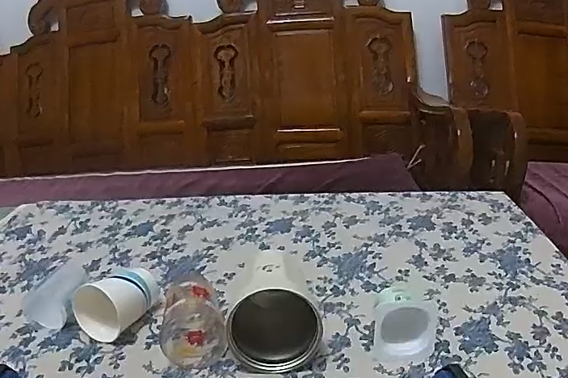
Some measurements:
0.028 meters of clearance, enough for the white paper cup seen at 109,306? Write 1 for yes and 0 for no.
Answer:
0
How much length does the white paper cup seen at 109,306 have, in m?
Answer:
approx. 0.101 meters
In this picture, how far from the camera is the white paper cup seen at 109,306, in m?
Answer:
approx. 0.525 meters
